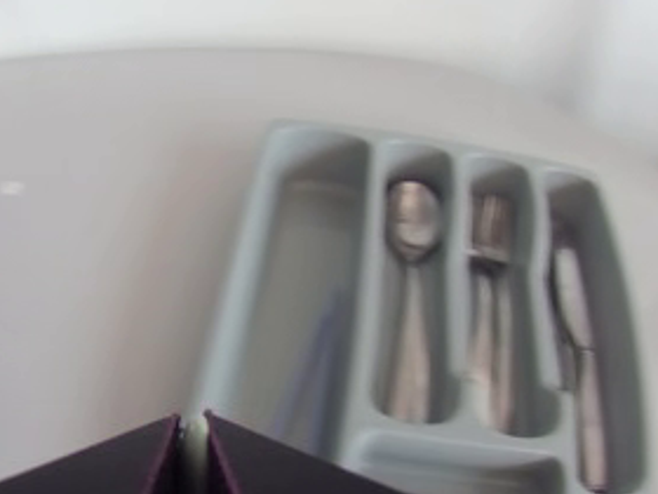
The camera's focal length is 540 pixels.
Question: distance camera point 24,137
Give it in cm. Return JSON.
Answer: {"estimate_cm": 49.6}

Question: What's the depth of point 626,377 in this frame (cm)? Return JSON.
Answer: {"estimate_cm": 31.1}

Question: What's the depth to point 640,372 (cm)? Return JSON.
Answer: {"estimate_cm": 30.1}

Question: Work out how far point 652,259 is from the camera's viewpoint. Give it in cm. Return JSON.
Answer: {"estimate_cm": 44.2}

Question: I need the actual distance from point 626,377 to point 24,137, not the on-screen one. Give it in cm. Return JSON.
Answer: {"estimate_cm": 58.8}

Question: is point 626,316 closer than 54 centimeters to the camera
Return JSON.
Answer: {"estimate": true}

